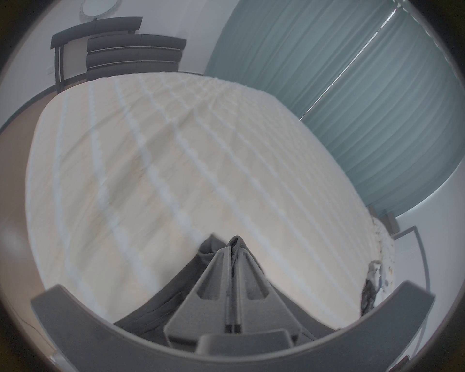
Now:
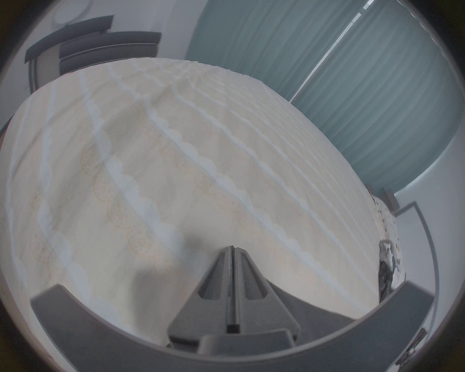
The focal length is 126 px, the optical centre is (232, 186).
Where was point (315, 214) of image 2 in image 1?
[291, 222]
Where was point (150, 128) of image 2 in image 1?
[177, 146]
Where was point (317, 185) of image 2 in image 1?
[302, 200]
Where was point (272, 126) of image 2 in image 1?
[271, 146]
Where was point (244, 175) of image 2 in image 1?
[237, 186]
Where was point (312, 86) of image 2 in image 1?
[324, 104]
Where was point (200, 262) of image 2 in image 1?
[199, 234]
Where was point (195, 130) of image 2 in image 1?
[207, 151]
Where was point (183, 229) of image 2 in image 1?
[192, 214]
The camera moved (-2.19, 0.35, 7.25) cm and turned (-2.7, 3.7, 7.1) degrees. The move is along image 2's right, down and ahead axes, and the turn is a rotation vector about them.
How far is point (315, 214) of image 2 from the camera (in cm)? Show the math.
Match in image 1: (291, 222)
Lens distortion: too large to triangulate
Estimated depth: about 19.0 cm
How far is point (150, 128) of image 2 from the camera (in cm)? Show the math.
Match in image 1: (177, 146)
Lens distortion: too large to triangulate
Estimated depth: about 13.1 cm
